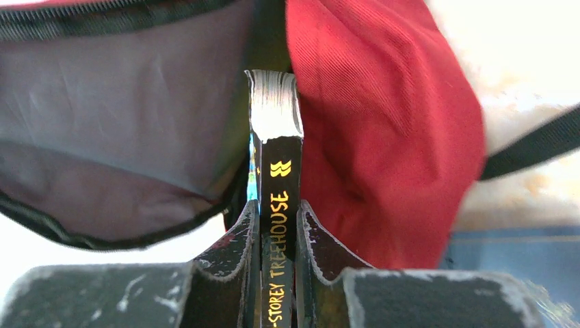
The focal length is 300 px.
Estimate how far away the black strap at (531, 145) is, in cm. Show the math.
Real size: about 2.0 cm
Edge pixels: (525, 135), (541, 162)
Size in pixels = sqrt((541 - 525)^2 + (162 - 135)^2) = 31 px
Depth = focal length * real size / size in pixels = 300 * 2.0 / 31 = 19.4 cm
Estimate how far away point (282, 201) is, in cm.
11.5
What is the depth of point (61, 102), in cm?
17.8
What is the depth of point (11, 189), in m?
0.182
